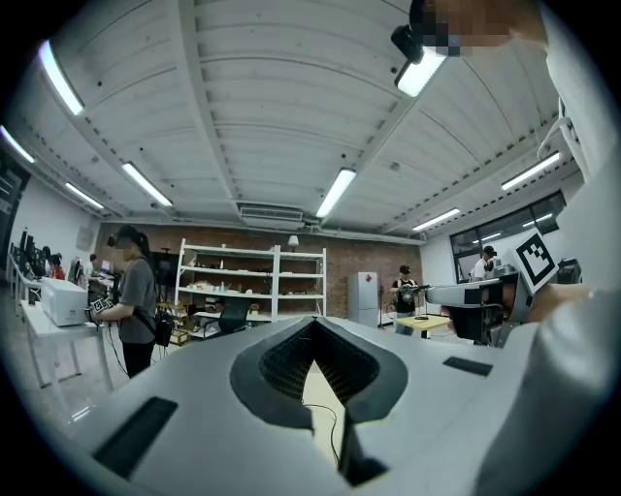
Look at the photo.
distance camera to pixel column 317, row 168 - 2.00 m.
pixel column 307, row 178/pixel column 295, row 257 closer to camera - Pixel column 307, row 178.
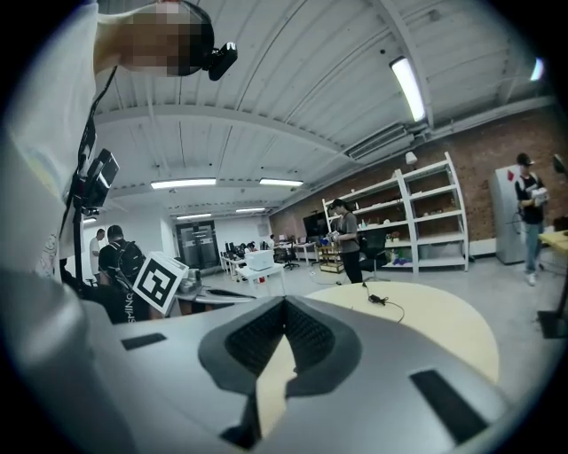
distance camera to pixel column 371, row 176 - 2.91 m.
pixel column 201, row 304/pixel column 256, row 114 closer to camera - Pixel column 201, row 304.
